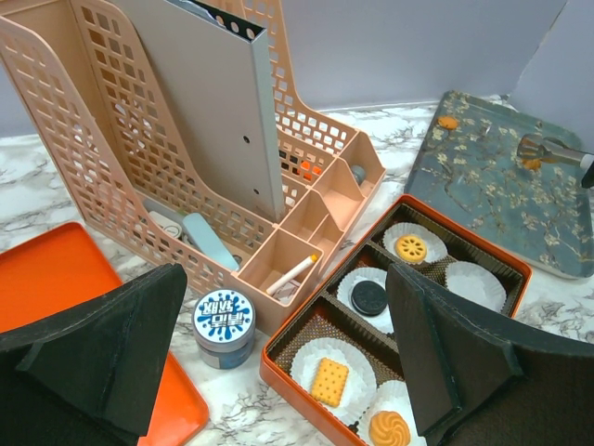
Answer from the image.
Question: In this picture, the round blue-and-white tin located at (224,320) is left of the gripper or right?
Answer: left

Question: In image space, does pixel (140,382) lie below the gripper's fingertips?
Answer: yes

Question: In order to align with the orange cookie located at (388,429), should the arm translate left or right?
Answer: right

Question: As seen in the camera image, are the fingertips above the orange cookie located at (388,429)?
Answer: yes

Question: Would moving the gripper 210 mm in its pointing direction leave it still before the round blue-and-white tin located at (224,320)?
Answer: no

